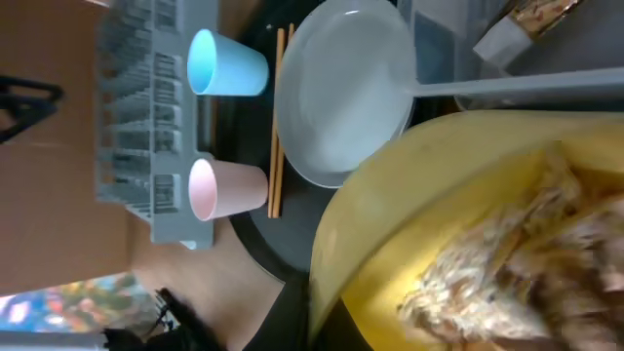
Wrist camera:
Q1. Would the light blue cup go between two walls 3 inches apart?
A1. Yes.

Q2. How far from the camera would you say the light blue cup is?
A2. Approximately 14.9 inches.

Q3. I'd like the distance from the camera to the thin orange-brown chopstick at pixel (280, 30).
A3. Approximately 15.6 inches.

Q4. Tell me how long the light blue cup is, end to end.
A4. Approximately 4.0 inches.

